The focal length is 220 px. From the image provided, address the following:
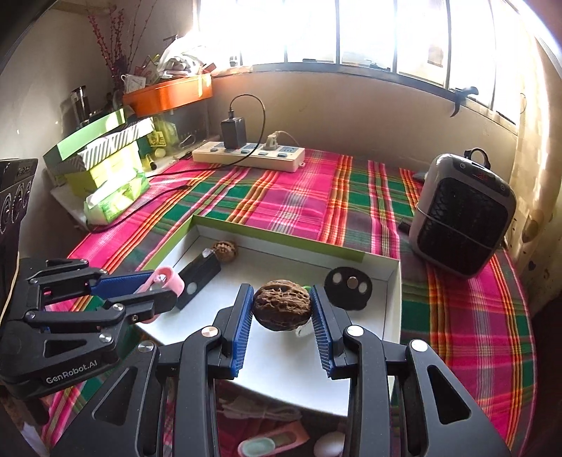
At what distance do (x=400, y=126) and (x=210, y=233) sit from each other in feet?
1.59

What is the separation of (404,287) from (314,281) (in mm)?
102

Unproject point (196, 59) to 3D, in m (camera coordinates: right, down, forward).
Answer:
(-0.213, -0.455, 0.388)

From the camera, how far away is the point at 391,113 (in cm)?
40.3

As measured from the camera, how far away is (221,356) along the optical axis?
0.07 metres

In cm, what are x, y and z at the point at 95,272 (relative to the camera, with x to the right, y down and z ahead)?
(-13.6, 2.7, 11.5)

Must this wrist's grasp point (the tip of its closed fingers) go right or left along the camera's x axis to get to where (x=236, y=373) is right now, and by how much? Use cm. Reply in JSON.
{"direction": "left", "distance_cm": 1.7}

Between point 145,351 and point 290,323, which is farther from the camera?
point 290,323

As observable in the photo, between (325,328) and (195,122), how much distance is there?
65.3cm

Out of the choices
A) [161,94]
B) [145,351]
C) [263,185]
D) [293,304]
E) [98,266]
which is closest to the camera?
[145,351]

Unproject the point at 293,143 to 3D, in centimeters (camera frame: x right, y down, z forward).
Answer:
(3.9, -24.8, 54.4)

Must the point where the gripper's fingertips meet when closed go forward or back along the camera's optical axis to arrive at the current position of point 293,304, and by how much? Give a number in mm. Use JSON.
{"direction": "back", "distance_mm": 29}

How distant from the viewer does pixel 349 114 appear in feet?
1.49

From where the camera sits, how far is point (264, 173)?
391 mm

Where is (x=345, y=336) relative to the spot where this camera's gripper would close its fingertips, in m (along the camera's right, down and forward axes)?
(0.025, 0.003, -0.054)

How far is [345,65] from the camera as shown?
0.38 meters

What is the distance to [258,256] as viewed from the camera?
0.796 ft

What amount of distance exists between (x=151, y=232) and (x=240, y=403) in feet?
0.85

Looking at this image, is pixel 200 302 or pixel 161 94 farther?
pixel 161 94

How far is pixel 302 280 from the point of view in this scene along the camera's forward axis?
0.711ft

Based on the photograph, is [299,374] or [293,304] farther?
[299,374]

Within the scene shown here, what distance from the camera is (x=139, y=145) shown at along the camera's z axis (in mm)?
509

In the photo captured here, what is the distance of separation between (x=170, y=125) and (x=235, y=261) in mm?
472

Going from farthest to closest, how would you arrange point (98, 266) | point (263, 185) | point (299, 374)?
point (263, 185), point (98, 266), point (299, 374)

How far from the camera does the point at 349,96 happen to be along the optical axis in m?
0.42

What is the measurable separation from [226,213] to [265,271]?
0.12 m

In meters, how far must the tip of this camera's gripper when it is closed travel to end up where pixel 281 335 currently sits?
0.07
